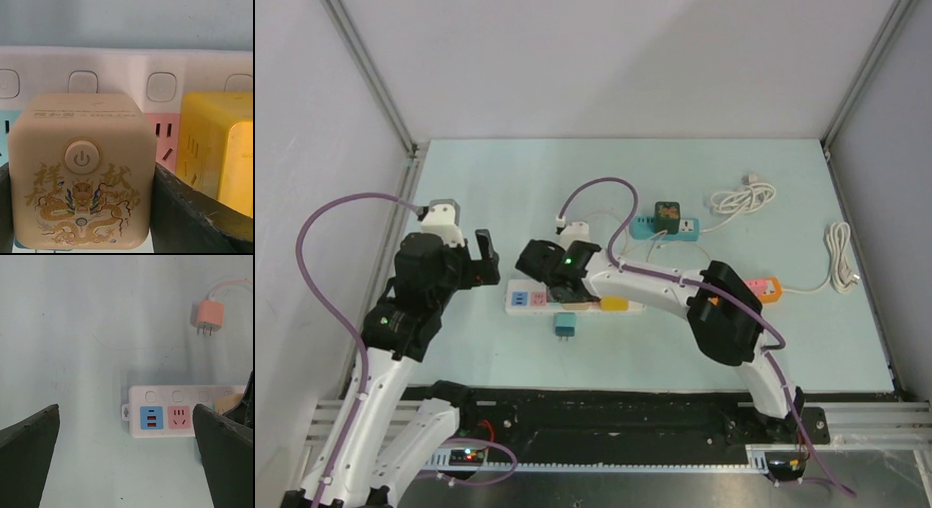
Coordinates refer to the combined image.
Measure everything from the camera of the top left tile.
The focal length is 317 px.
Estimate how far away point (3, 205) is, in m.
0.114
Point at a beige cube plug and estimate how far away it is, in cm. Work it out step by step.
Pixel: (82, 169)
Edges: (9, 171), (153, 171)
Apparent size = 153 - 9 = 144 px
Physical size ≈ 5.4 cm
Depth = focal length × physical size / apparent size = 317 × 5.4 / 144 = 11.9 cm
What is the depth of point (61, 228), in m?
0.125
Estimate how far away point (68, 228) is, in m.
0.125
